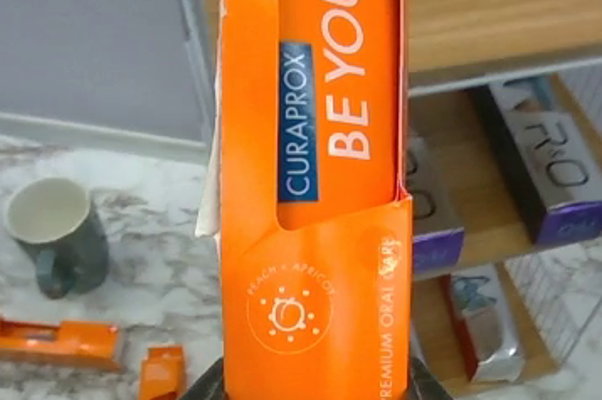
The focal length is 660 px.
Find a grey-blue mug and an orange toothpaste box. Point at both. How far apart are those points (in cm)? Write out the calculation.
Grey-blue mug: at (52, 222), depth ≈ 64.8 cm
Orange toothpaste box: at (315, 204), depth ≈ 12.3 cm
Gap in the image plane ≈ 28.9 cm
Depth gap = 64.8 - 12.3 = 52.5 cm
Total distance = √(gap in the image plane² + depth gap²) = √(28.9² + 52.5²) = 59.9 cm
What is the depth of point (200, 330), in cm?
69.4
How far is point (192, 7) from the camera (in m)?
0.326
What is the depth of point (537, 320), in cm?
71.0
